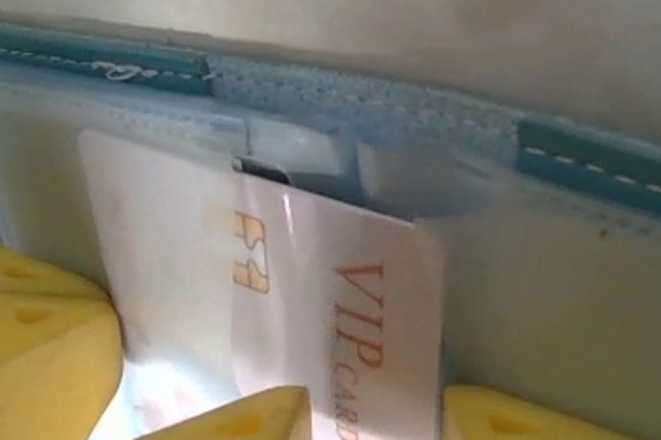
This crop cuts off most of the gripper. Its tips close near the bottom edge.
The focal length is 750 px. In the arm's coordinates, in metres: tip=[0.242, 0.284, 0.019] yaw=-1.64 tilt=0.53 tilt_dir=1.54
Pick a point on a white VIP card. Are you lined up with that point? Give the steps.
White VIP card: at (323, 297)
Spot straight below the gripper: (380, 416)
Error right in the image ~ -0.008 m
Error up in the image ~ 0.015 m
Image right, in the arm's axes = (cos(yaw), sin(yaw)) = (cos(-1.64), sin(-1.64)) = (-0.069, -0.998)
Image up, in the arm's axes = (-sin(yaw), cos(yaw)) = (0.998, -0.069)
Move = error right * image right + error up * image up = -0.008 * (-0.069, -0.998) + 0.015 * (0.998, -0.069) = (0.016, 0.007) m
Goal = tip + move = (0.242, 0.284) + (0.016, 0.007) = (0.258, 0.291) m
Distance to move = sqrt(0.016**2 + 0.007**2) = 0.017 m
Lined up (within 0.02 m)? 0.017 < 0.02, so yes
